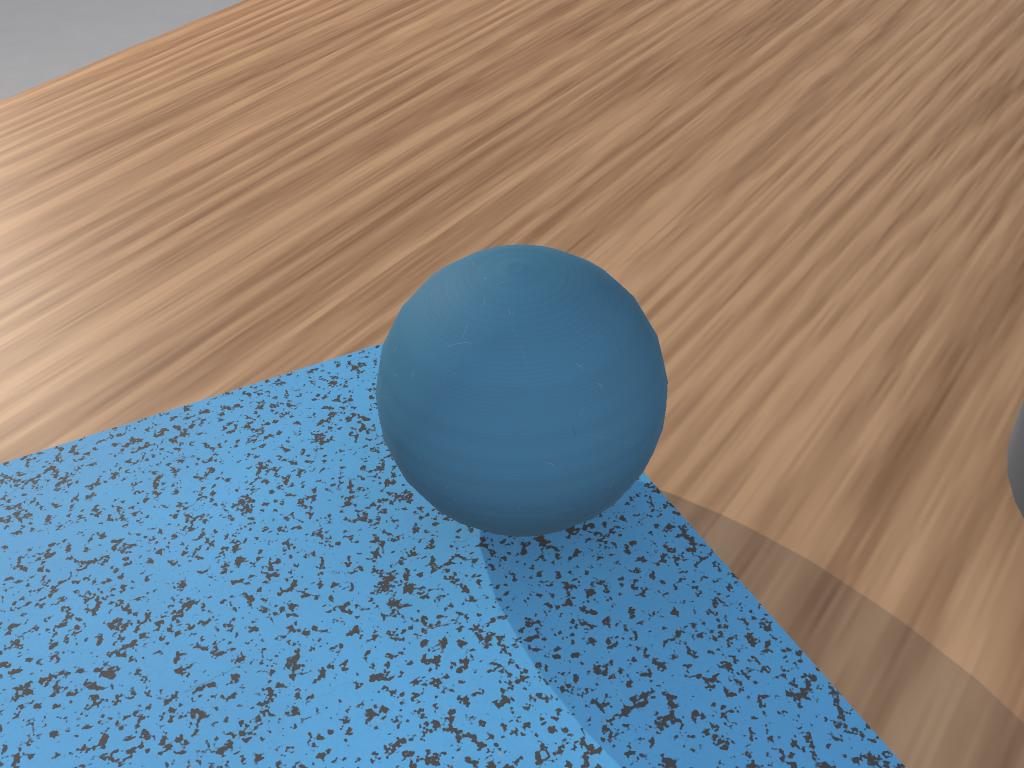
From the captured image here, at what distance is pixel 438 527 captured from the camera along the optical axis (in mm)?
220

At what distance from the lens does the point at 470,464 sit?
7.28 inches

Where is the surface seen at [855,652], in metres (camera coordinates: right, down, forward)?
(0.062, 0.049, 0.192)

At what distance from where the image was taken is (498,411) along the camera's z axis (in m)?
0.181

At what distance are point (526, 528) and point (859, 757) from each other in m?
0.068

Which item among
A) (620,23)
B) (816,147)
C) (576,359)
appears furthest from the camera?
(620,23)

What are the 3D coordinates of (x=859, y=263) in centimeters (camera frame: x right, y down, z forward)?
(9.6, -3.3, 29.2)

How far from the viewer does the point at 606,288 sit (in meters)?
0.194

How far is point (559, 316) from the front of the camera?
184mm

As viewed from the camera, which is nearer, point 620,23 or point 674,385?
point 674,385

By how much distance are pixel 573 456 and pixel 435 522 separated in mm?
48

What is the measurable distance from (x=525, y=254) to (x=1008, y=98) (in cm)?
25.6

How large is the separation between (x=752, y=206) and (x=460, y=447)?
0.170 meters

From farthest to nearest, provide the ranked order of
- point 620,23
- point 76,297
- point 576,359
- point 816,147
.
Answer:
point 620,23 → point 816,147 → point 76,297 → point 576,359

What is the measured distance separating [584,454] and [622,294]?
3.2 cm

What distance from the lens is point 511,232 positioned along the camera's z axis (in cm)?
31.3

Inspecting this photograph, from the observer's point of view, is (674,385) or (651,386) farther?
(674,385)

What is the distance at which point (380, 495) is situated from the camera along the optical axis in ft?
0.748

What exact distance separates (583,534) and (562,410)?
44mm

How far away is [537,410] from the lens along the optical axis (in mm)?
180

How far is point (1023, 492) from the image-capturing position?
8.27 inches

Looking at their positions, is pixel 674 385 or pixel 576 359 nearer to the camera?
pixel 576 359

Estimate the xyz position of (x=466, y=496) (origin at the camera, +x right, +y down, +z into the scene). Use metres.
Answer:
(-0.008, 0.020, 0.190)
